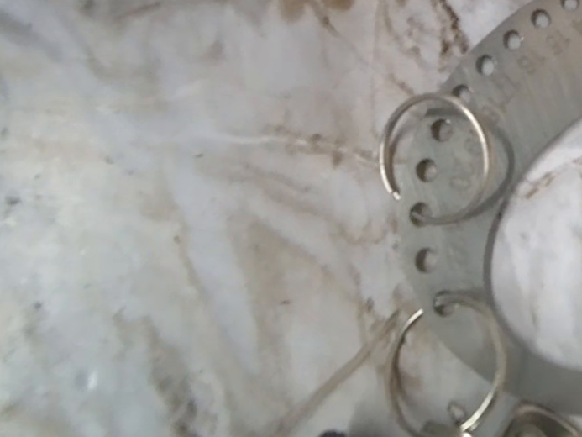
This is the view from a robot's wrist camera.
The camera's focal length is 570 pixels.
<question>What's the straight distance from the spot at pixel <171, 414> over to the spot at pixel <70, 302>?
(A) 8 millimeters
(B) 25 millimeters
(C) 15 millimeters
(D) 5 millimeters</question>
<answer>B</answer>
<question>What depth would a depth sensor at the camera report for the spot at pixel <171, 414>?
(A) 25 millimeters
(B) 112 millimeters
(C) 53 millimeters
(D) 241 millimeters</question>
<answer>B</answer>
<question>Does the spot at pixel <347, 2> fall at a range of less than 50 millimeters from the camera?
(A) Yes
(B) No</question>
<answer>B</answer>
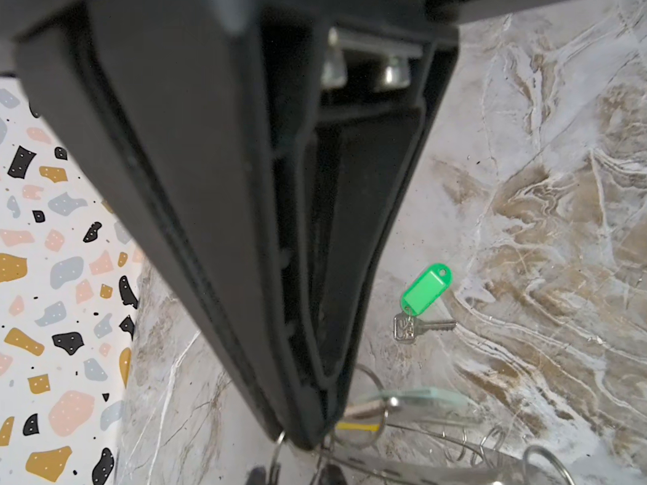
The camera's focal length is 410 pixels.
<question>What's the straight distance from the pale-tagged key @ <431, 396> over to the spot at pixel <239, 452>?
(A) 384 millimeters
(B) 1217 millimeters
(C) 216 millimeters
(D) 684 millimeters</question>
<answer>C</answer>
<question>What depth would a depth sensor at the camera report for the green-tagged key @ <425, 293>?
(A) 972 millimeters
(B) 1624 millimeters
(C) 348 millimeters
(D) 581 millimeters</question>
<answer>C</answer>
<question>Does the pale-tagged key @ <431, 396> fall at a range of less than 210 millimeters from the camera?
(A) No
(B) Yes</question>
<answer>A</answer>
